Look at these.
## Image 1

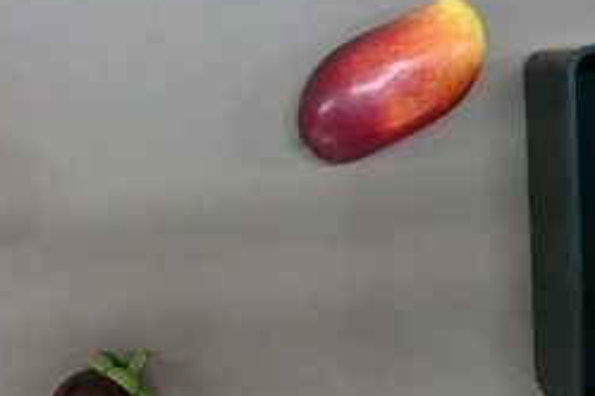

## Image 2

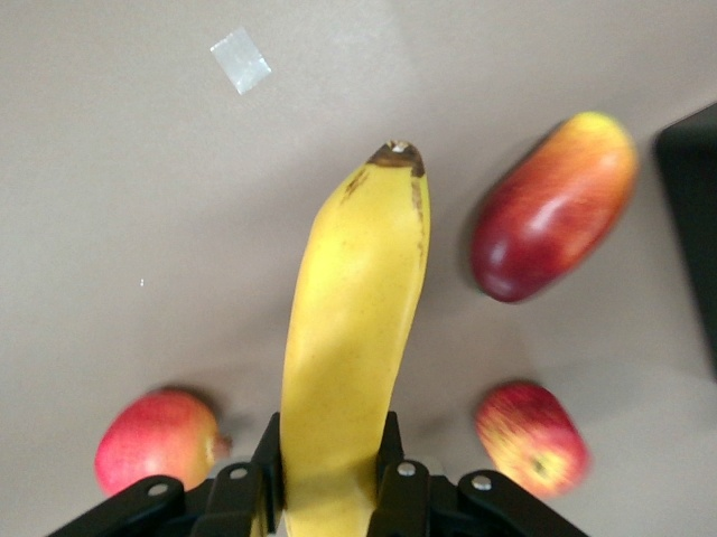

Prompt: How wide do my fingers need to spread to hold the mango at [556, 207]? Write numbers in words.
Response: Sixty-three millimetres

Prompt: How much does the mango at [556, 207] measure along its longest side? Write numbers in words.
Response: One hundred seventeen millimetres

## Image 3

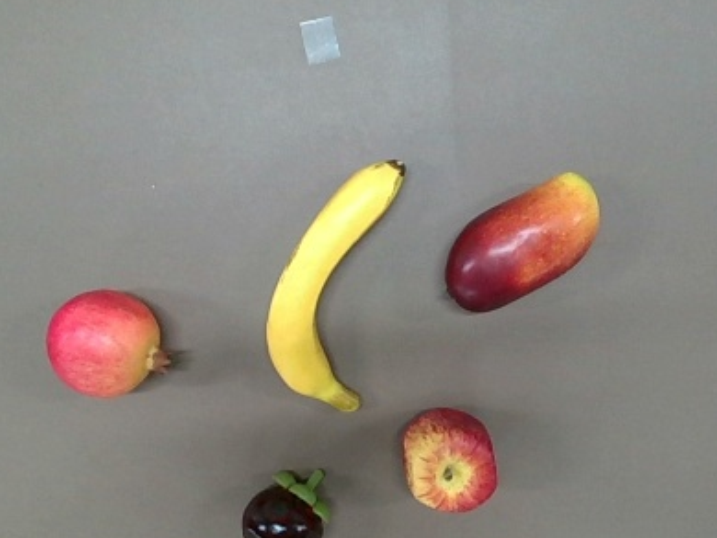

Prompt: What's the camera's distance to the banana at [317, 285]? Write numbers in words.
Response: Five hundred nine millimetres

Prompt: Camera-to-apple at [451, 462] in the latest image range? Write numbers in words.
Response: Four hundred ninety-five millimetres

